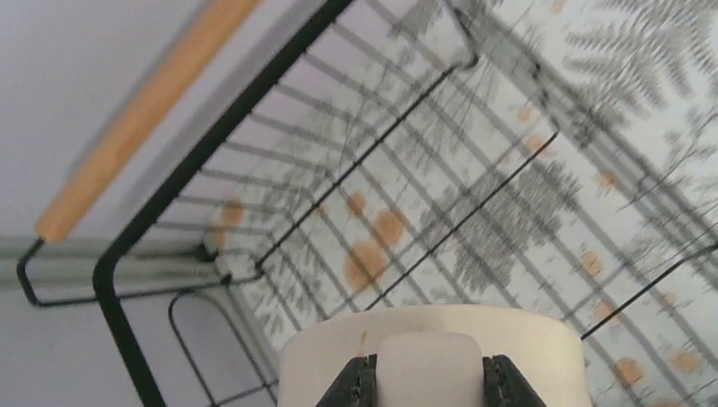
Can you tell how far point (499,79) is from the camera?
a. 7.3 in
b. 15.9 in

b. 15.9 in

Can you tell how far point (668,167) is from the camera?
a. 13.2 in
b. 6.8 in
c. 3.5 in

a. 13.2 in

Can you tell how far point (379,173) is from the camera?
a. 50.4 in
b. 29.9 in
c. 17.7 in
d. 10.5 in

c. 17.7 in

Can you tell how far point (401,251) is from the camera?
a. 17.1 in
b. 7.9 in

a. 17.1 in

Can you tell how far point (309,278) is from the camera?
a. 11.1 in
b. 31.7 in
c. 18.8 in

c. 18.8 in

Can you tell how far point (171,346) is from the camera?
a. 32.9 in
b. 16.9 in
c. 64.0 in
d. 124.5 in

b. 16.9 in

